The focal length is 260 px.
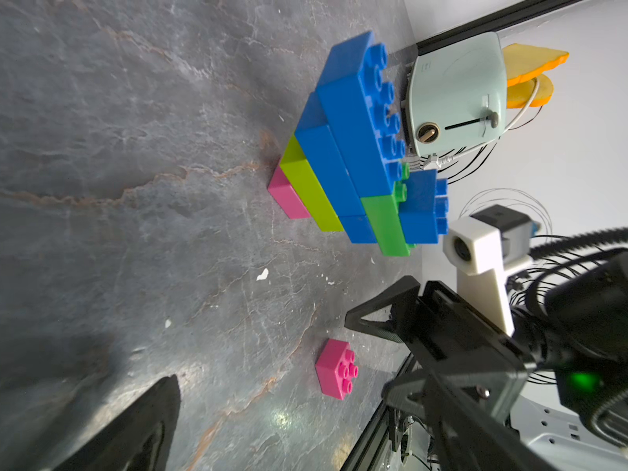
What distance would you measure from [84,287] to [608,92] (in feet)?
2.990

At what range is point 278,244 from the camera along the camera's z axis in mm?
180

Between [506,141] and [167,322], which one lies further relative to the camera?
[506,141]

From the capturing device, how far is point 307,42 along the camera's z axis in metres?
0.222

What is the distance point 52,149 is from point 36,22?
0.120 feet

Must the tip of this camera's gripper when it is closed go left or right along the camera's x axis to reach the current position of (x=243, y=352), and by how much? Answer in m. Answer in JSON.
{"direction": "left", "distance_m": 0.036}

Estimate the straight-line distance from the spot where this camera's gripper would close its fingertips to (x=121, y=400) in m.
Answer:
0.068

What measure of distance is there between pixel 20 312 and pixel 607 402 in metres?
0.366

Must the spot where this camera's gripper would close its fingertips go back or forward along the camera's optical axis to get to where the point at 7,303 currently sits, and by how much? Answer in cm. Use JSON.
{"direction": "back", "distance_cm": 2.4}

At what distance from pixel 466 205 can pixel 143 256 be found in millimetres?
778

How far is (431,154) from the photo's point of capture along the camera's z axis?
1.813 ft

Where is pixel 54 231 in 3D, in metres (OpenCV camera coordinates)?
(-0.083, -0.001, 0.080)

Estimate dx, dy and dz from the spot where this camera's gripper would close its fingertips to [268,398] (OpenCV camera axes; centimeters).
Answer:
(-2.5, 4.7, 7.2)

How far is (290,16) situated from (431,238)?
0.185 meters

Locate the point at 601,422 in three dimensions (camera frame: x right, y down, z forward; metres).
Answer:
(0.236, 0.145, 0.229)

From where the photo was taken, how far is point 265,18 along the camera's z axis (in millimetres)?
174

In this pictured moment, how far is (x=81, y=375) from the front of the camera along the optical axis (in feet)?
0.278

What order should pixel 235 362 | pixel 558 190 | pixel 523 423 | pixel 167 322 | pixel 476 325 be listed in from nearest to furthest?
pixel 167 322 < pixel 235 362 < pixel 476 325 < pixel 523 423 < pixel 558 190

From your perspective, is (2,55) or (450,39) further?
(450,39)

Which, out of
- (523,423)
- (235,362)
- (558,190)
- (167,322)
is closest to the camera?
(167,322)

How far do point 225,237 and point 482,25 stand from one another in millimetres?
865

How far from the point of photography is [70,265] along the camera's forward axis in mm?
83

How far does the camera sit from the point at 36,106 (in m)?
0.077

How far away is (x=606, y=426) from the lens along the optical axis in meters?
0.229

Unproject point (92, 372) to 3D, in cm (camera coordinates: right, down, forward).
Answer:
(-7.8, 4.5, 8.7)

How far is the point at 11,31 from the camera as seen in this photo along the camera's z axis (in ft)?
0.240
